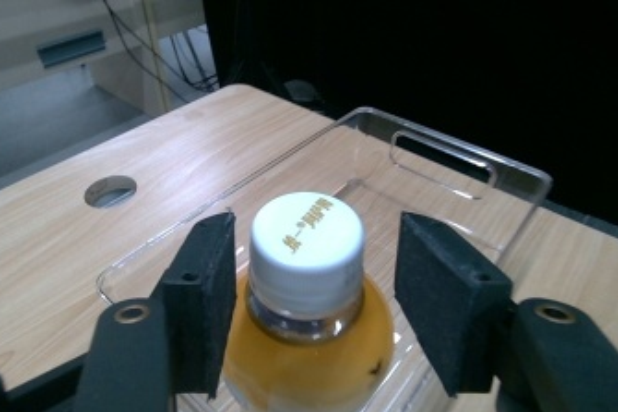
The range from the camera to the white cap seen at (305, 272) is 3.3 in.
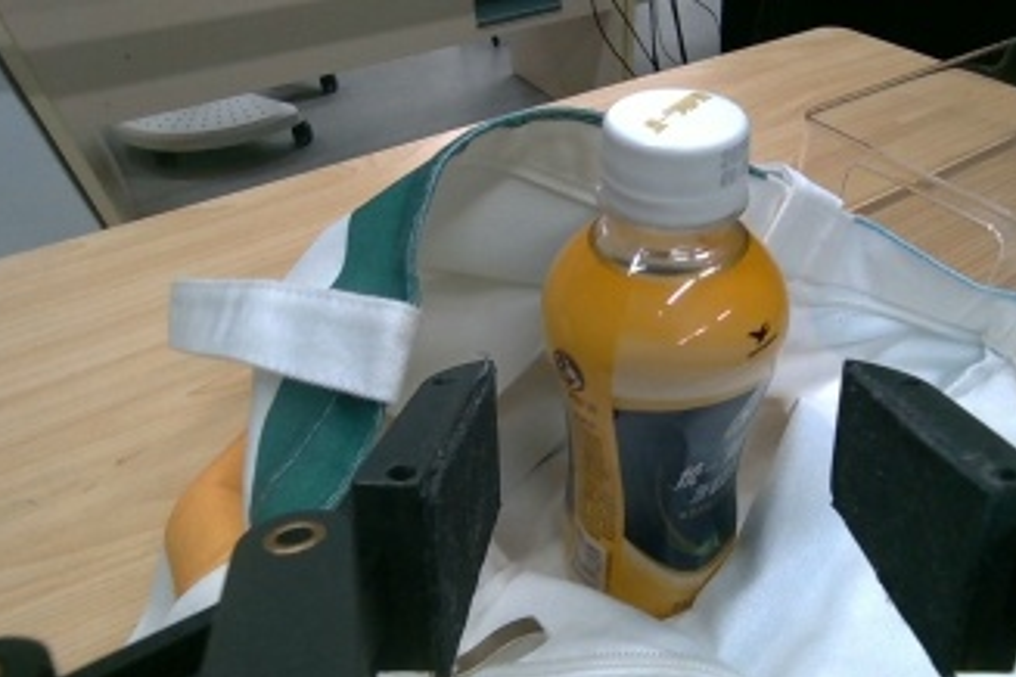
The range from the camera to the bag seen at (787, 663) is 7.5 in.
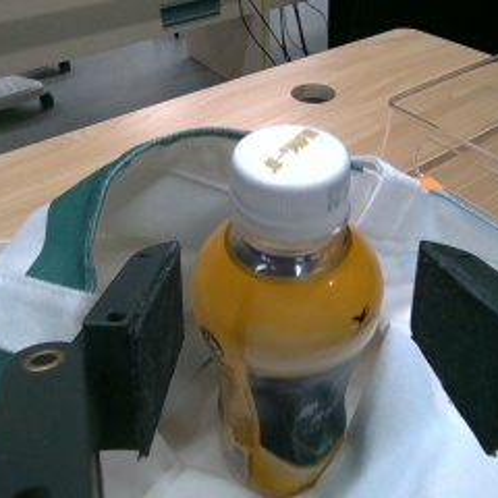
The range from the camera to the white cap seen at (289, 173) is 4.1 in.
